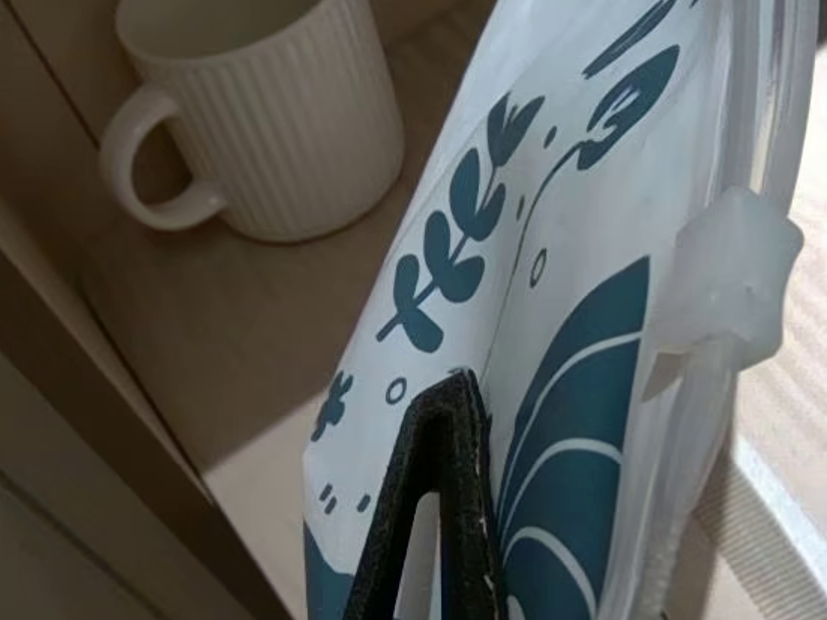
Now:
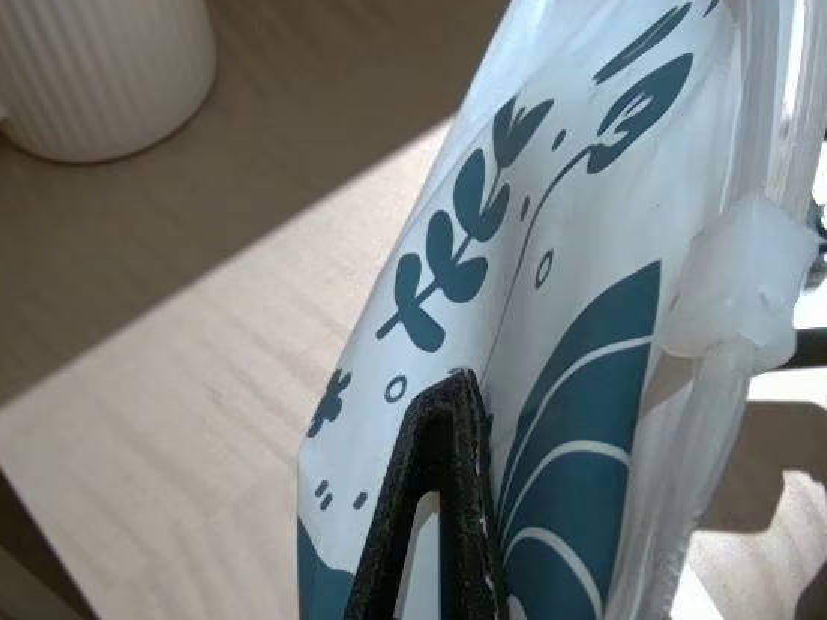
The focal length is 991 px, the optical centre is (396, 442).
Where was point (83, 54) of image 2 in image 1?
[292, 150]
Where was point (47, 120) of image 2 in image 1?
[260, 207]
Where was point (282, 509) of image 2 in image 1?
hidden
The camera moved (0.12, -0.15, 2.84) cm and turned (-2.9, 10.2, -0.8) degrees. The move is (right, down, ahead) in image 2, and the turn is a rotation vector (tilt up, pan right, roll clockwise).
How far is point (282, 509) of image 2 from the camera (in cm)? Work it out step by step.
Match in image 1: hidden, so can't triangulate
Estimated depth ≈ 28.7 cm
